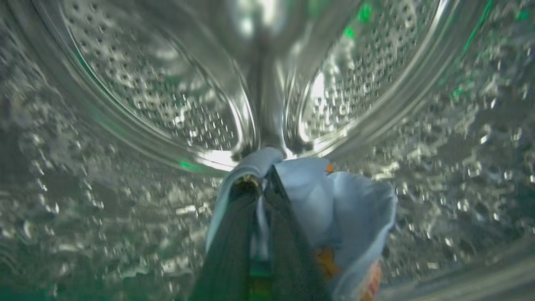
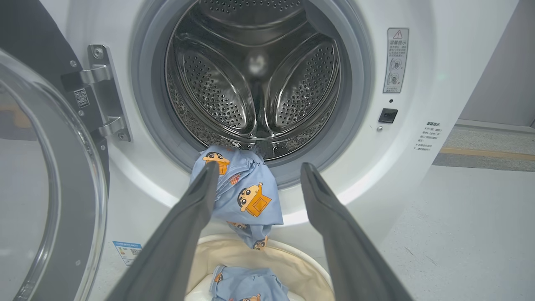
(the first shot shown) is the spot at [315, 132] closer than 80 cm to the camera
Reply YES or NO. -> YES
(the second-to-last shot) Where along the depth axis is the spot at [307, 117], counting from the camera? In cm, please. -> 30.9 cm
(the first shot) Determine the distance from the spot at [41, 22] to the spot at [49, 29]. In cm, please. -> 1.0 cm
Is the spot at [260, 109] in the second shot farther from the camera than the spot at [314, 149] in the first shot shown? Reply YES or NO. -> YES
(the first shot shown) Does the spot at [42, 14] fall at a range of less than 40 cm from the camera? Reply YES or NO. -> YES
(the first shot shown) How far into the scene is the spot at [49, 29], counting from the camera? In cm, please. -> 21.9 cm
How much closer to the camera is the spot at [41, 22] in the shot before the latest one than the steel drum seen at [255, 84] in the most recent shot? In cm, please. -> 41.1 cm
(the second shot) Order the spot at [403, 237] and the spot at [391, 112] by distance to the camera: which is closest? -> the spot at [391, 112]
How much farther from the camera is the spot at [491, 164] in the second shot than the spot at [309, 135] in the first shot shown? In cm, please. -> 78.7 cm
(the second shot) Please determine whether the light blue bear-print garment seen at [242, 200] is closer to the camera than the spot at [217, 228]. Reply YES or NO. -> YES
